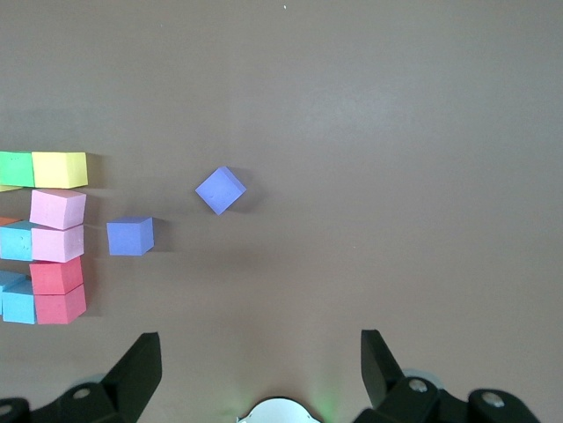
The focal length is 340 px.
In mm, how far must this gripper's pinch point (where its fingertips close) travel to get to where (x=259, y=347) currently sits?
593

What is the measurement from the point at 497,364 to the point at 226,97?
76.6 centimetres

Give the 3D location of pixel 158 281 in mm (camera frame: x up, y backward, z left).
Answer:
(-139, -690, 254)

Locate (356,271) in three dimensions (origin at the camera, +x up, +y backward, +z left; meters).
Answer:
(-0.117, -0.675, -0.145)

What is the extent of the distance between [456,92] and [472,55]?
6.6 cm

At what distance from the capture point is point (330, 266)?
67.5 centimetres

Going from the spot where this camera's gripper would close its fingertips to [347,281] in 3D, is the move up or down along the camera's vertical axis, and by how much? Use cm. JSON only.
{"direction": "down", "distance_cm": 7.7}

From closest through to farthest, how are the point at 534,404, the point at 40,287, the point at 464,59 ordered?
the point at 464,59 → the point at 40,287 → the point at 534,404

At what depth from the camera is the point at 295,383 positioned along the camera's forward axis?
0.72 m

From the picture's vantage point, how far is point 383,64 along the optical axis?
0.60 metres

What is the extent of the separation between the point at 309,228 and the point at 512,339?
481 mm

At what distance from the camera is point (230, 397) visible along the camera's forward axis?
73.6 cm

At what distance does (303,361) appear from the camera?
71.5cm

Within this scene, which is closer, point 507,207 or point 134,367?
point 134,367

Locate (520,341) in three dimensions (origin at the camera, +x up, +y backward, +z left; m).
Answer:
(-0.264, -0.693, -0.487)

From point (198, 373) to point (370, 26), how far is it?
0.76 meters

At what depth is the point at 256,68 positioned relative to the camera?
610 millimetres

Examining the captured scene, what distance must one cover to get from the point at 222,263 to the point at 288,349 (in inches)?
9.03

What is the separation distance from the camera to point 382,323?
27.32 inches

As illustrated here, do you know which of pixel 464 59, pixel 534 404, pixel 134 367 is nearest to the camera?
pixel 134 367

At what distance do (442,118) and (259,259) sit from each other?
43.4 centimetres

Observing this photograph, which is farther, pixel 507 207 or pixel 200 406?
pixel 200 406

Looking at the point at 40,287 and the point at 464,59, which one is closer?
the point at 464,59

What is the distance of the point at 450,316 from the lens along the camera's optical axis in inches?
27.07

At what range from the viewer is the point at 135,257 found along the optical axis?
2.238 feet

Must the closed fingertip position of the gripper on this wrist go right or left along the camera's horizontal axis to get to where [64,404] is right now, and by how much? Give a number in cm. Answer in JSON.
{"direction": "left", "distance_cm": 5.3}

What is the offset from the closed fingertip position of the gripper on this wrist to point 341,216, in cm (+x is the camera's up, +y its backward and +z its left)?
(5.3, -49.2, -12.2)
